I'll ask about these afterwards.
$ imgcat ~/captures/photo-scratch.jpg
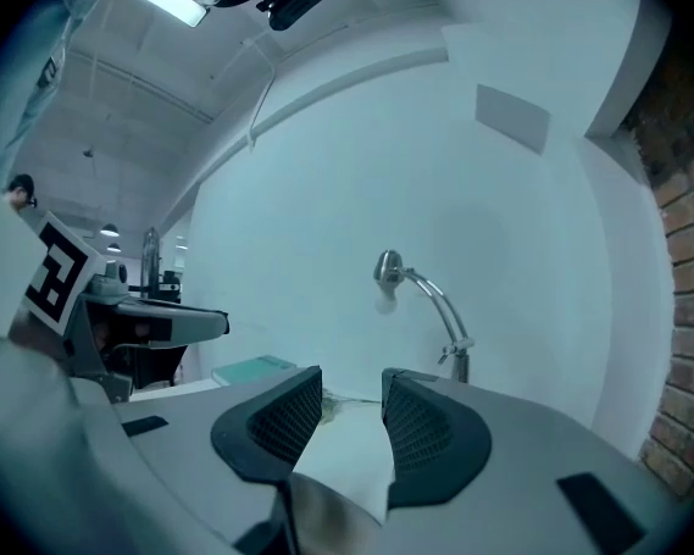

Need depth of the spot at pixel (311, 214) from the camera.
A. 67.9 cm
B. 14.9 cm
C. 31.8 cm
A. 67.9 cm
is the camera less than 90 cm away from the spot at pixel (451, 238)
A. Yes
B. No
A. Yes
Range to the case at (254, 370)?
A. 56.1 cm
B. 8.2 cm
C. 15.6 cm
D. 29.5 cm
A. 56.1 cm
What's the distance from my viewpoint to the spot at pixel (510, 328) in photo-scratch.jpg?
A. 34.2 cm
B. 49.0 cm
A. 34.2 cm
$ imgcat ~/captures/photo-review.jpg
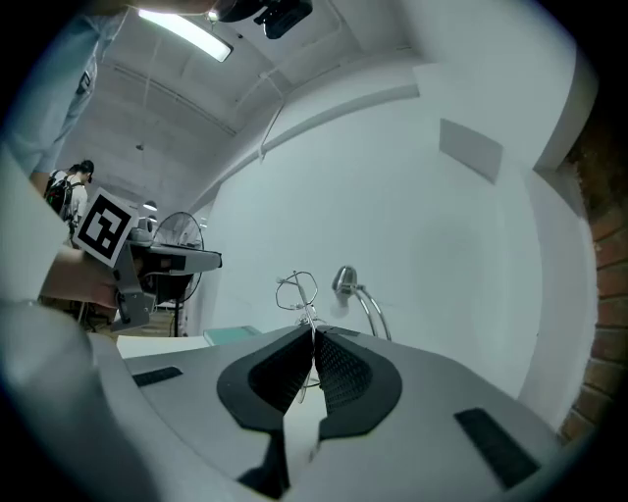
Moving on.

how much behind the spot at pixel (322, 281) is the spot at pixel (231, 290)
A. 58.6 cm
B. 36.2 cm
B. 36.2 cm
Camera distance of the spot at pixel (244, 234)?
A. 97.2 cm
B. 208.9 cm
A. 97.2 cm
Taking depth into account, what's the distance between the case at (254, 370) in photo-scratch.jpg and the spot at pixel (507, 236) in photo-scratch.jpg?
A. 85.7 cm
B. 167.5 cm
A. 85.7 cm
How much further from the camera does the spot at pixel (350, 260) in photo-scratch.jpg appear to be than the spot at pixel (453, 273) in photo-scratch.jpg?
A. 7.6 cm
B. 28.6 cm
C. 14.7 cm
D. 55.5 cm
C. 14.7 cm
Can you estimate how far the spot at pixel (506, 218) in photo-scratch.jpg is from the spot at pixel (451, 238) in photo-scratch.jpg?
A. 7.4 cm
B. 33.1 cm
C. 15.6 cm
C. 15.6 cm
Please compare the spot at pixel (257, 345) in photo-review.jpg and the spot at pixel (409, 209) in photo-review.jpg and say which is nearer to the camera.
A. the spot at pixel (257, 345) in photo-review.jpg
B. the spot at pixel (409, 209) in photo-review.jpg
A. the spot at pixel (257, 345) in photo-review.jpg
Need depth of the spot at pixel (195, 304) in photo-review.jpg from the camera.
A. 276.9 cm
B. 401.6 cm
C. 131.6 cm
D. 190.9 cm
C. 131.6 cm
